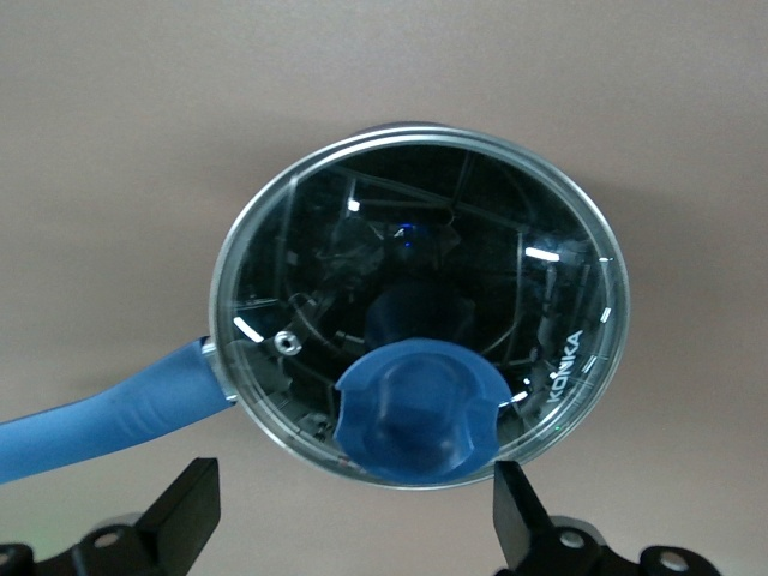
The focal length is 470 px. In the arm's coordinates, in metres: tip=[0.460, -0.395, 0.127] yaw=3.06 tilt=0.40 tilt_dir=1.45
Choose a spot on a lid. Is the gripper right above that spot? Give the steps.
Lid: at (409, 234)
Spot straight below the gripper: (358, 469)
Gap right in the image ≈ 0.020 m
Gap up in the image ≈ 0.061 m
Image right, in the arm's axes = (cos(yaw), sin(yaw)) = (cos(3.06), sin(3.06)) = (-0.997, 0.082)
Image up, in the arm's axes = (-sin(yaw), cos(yaw)) = (-0.082, -0.997)
Move = gap right × image right + gap up × image up = 0.020 × (-0.997, 0.082) + 0.061 × (-0.082, -0.997) = (-0.025, -0.059) m
Target = tip + move = (0.460, -0.395) + (-0.025, -0.059) = (0.435, -0.454) m
Distance to move = √((-0.025)² + (-0.059)²) = 0.064 m
Lined up (within 0.02 m)? 0.064 ≥ 0.02, so no
